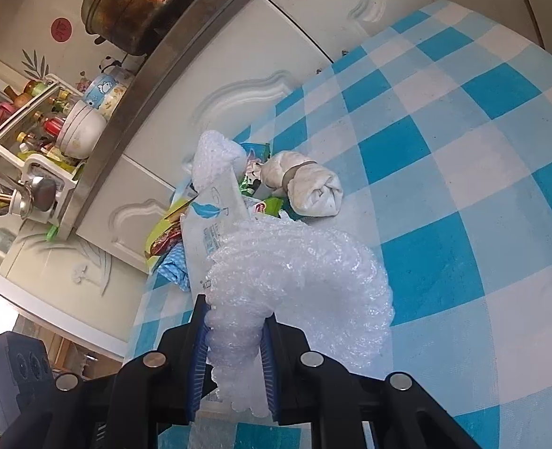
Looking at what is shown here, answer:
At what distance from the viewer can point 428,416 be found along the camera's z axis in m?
0.050

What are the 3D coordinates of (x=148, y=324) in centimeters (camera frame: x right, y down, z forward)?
(-17.0, 13.7, 35.2)

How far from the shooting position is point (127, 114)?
0.438m

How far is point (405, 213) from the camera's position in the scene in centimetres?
18.1

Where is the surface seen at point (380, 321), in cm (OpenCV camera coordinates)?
(5.2, 4.6, 12.9)

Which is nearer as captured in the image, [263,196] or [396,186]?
[396,186]

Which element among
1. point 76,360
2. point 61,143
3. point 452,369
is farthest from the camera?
point 76,360

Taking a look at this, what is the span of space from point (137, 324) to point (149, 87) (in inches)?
14.85

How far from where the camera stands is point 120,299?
0.858 meters

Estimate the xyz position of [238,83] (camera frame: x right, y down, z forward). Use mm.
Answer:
(-55, -229, 431)

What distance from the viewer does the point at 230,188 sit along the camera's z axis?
0.283 m

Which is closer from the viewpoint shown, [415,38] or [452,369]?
[452,369]

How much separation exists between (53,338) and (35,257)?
1.979 meters

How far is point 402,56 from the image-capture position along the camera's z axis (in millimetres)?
270

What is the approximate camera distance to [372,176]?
0.220 metres

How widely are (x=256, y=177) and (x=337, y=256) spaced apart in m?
0.230

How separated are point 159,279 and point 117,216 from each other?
1.238 feet

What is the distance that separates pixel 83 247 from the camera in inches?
32.23

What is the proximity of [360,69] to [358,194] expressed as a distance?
20.4 cm

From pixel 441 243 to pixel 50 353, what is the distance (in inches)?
114.02

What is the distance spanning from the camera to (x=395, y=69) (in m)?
0.268

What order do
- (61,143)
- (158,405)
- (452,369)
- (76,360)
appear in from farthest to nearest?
(76,360), (61,143), (452,369), (158,405)

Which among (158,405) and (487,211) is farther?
(487,211)
